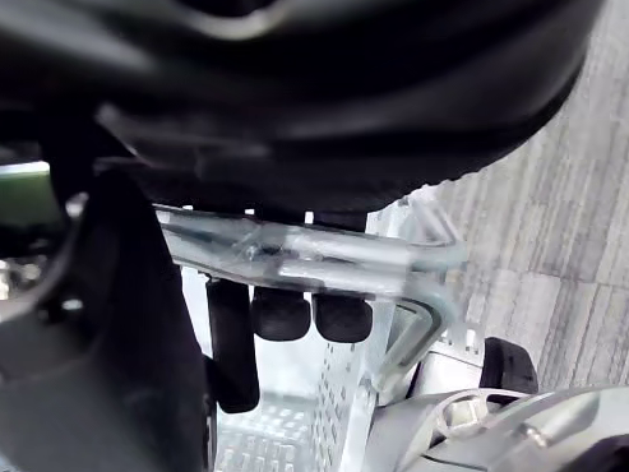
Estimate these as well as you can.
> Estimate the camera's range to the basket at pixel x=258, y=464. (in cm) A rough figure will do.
Maybe 34 centimeters.
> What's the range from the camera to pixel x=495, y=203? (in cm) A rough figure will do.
Looks like 65 centimeters.
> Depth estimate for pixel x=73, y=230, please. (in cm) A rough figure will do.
That's 5 centimeters.
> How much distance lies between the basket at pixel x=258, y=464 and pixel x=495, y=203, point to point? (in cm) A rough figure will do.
That's roughly 53 centimeters.
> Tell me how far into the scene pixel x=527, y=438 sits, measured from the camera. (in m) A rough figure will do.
Maybe 0.12 meters.
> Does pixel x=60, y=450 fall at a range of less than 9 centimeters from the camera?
Yes.
